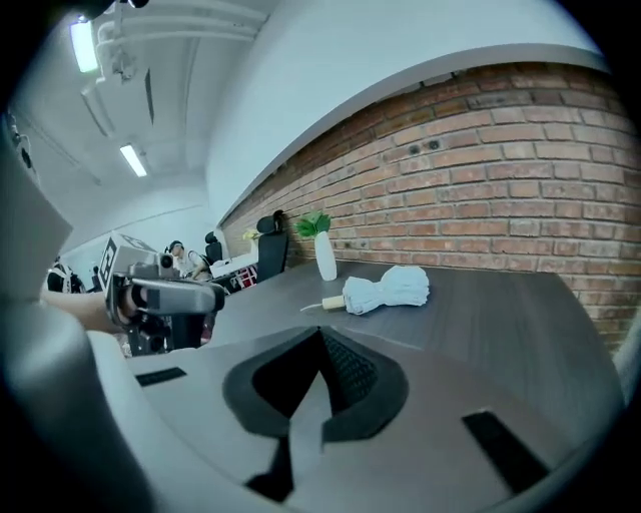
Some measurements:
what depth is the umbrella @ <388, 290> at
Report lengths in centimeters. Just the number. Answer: 36.5
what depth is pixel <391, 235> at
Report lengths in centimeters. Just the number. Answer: 60.8
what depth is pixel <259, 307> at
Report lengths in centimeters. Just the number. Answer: 53.4
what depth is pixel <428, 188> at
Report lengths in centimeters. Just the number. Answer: 44.8
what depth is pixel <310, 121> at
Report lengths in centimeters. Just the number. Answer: 54.1
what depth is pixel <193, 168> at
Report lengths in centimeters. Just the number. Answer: 296.1
